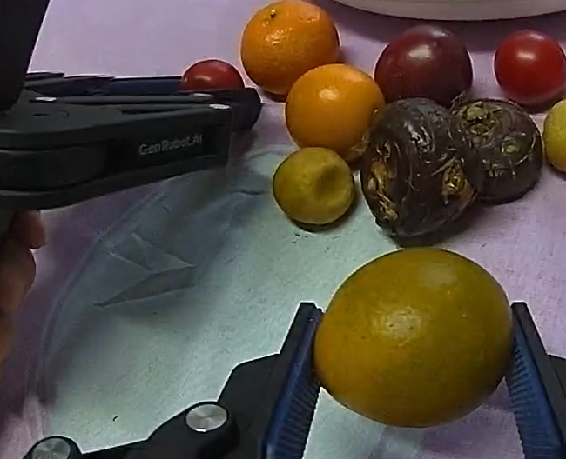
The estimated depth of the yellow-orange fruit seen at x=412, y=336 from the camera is 0.09 m.
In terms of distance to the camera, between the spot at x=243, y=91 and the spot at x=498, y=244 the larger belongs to the spot at x=243, y=91.
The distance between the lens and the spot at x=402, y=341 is 0.09 m.
